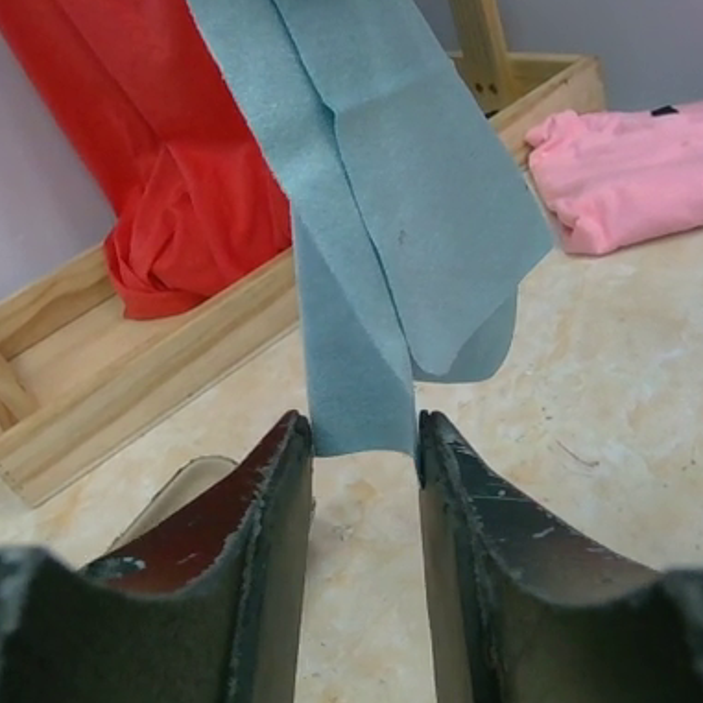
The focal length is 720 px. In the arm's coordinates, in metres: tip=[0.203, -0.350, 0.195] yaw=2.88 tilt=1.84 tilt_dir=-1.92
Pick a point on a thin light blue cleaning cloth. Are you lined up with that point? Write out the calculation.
Thin light blue cleaning cloth: pixel (417, 222)
Going straight down, the gripper lands at: (364, 427)
Gap right in the image ≈ 0.023 m
Gap up in the image ≈ 0.011 m
Image right, in the arm's axes = (cos(yaw), sin(yaw)) = (cos(2.88), sin(2.88)) = (-0.966, 0.259)
Image up, in the arm's axes = (-sin(yaw), cos(yaw)) = (-0.259, -0.966)
Move = gap right × image right + gap up × image up = 0.023 × (-0.966, 0.259) + 0.011 × (-0.259, -0.966) = (-0.025, -0.005) m
Target = tip + move = (0.203, -0.350) + (-0.025, -0.005) = (0.178, -0.355) m
Distance to move = √((-0.025)² + (-0.005)²) = 0.025 m
Lined up (within 0.02 m)? 0.025 ≥ 0.02, so no
